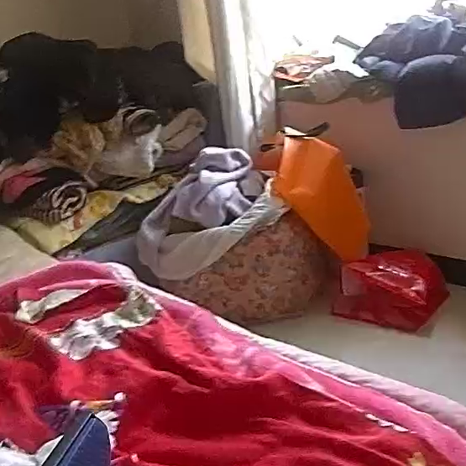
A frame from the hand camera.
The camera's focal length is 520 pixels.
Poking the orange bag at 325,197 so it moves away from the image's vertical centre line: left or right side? left
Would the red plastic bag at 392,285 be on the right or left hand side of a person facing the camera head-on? left
